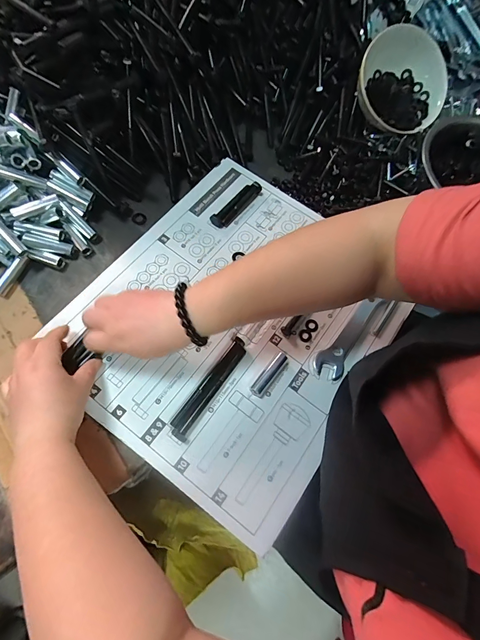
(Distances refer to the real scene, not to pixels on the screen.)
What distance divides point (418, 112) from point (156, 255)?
1.445 ft

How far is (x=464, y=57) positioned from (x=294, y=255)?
651 millimetres

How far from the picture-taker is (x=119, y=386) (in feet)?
1.18

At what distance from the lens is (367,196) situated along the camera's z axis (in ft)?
1.61

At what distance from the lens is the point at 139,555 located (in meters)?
0.24

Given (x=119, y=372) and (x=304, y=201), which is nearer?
(x=119, y=372)

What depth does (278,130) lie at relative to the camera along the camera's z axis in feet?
1.79

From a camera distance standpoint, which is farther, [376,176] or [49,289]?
[376,176]

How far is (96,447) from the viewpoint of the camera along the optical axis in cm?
35.1

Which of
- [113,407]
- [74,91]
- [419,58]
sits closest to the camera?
[113,407]

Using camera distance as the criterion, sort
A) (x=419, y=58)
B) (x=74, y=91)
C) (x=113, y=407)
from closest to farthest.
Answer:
(x=113, y=407)
(x=74, y=91)
(x=419, y=58)

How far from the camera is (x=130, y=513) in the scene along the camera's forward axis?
0.61 metres

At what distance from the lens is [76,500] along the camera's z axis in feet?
0.79

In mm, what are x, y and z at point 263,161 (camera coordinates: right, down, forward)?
(37, -250, 518)

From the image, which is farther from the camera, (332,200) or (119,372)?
(332,200)

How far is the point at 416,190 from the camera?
0.51 meters

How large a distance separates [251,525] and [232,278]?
24.4cm

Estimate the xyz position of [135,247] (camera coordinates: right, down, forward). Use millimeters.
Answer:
(-135, -94, 426)

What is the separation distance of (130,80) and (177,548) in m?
0.72

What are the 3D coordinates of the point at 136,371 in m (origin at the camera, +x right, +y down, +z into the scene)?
(-0.116, 0.057, 0.368)

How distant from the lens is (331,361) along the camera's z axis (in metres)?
0.39

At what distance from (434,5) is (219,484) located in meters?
0.88

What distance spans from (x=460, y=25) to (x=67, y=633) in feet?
3.22
